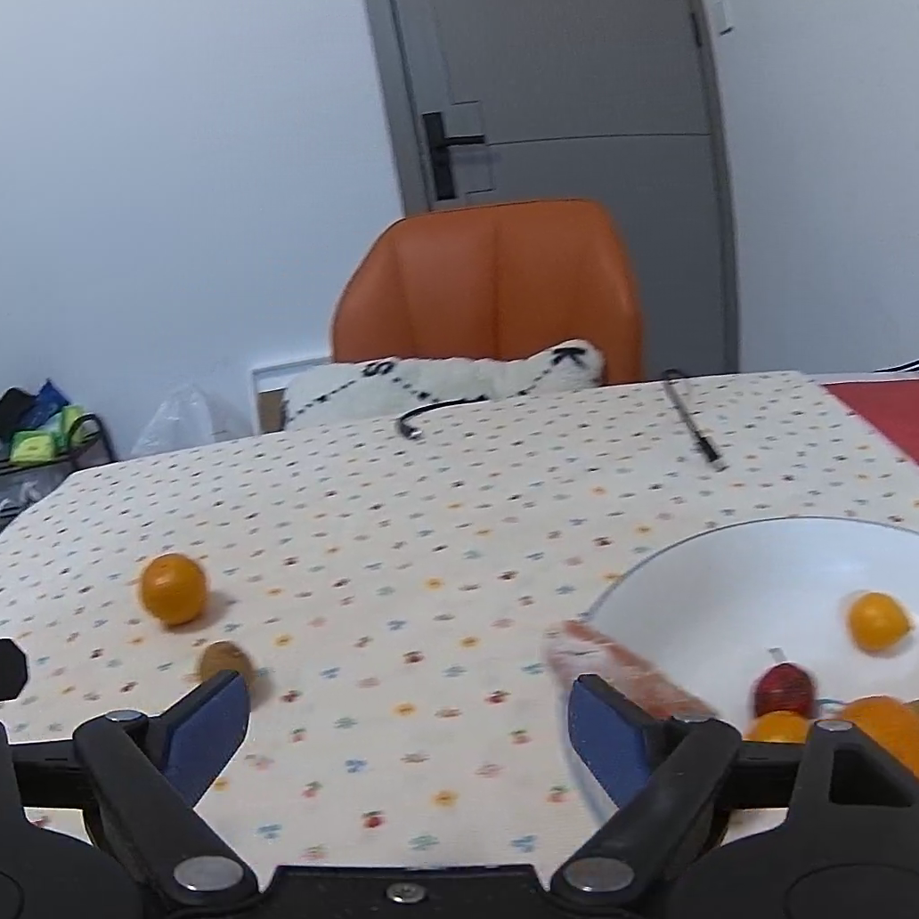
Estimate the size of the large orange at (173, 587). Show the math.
Real size ~ 3.7 cm
Opposite edges: (173, 554), (173, 625)
Apparent size = 625 - 554 = 71 px
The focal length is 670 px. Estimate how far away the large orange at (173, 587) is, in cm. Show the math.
Distance = focal length * real size / apparent size = 670 * 3.7 / 71 = 34.9 cm
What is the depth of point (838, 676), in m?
0.21
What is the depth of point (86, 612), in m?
0.37
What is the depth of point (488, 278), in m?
0.94
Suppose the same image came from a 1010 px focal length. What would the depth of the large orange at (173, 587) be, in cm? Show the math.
Distance = focal length * real size / apparent size = 1010 * 3.7 / 71 = 52.6 cm
